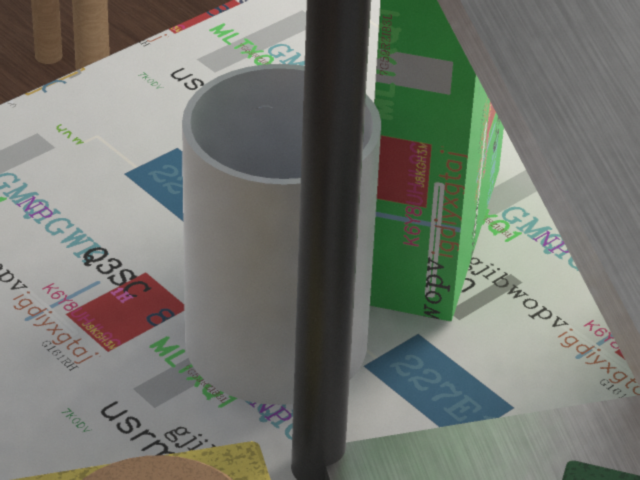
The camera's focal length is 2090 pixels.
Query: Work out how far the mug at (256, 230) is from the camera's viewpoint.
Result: It's about 74.1cm away.
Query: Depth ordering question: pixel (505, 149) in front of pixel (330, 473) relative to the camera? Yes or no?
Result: no
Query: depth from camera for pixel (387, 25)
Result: Maybe 75.1cm.
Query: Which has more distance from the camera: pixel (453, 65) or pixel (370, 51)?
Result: Probably pixel (370, 51).
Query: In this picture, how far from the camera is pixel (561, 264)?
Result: 86.4cm or so.
